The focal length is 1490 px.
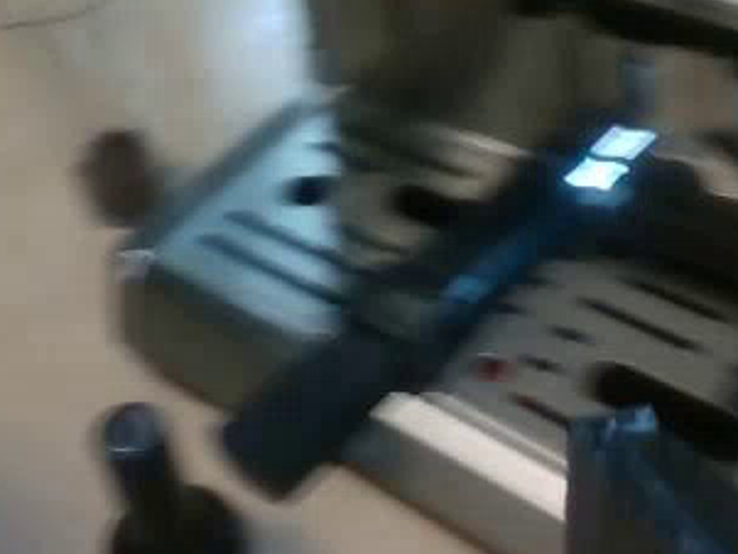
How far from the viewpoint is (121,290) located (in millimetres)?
560

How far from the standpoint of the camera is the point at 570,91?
522 millimetres

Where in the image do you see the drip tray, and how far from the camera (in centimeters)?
(543, 383), 47.6 centimeters

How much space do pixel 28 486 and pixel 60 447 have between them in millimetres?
20

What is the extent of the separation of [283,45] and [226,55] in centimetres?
2.8

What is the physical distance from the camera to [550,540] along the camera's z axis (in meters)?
0.456

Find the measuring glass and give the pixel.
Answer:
(104, 167)

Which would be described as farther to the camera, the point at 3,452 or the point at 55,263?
the point at 55,263

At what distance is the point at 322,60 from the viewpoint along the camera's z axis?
0.568m

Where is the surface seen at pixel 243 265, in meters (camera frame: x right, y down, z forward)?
(-0.045, -0.004, 0.536)

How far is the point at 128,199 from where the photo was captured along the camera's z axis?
64.5 cm

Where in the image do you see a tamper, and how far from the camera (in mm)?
(165, 518), 486 mm

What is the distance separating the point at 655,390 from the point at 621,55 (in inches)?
4.66

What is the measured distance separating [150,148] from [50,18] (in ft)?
0.468

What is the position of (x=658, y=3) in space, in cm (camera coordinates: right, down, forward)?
(6.1, -5.8, 32.0)

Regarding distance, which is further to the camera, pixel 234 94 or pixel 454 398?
pixel 234 94

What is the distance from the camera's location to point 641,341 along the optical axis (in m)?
0.482

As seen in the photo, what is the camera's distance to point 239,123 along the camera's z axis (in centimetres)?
69.2

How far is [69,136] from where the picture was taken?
2.315 ft

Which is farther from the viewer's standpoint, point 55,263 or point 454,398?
point 55,263
